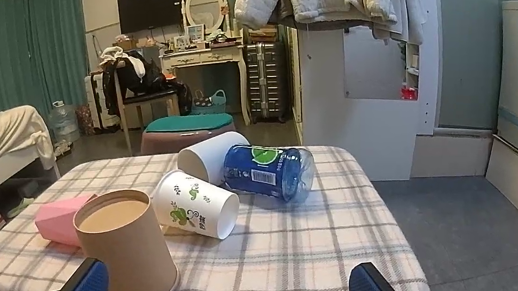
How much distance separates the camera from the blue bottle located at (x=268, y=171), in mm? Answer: 362 millimeters
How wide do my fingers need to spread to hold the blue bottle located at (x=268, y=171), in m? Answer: 0.062 meters
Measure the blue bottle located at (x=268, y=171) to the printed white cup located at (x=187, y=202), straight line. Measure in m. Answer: 0.112 meters
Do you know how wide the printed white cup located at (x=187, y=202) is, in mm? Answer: 60 millimeters
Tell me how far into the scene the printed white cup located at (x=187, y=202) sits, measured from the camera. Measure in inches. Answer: 12.3 inches
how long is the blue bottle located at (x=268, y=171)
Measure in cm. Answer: 12.1 centimeters
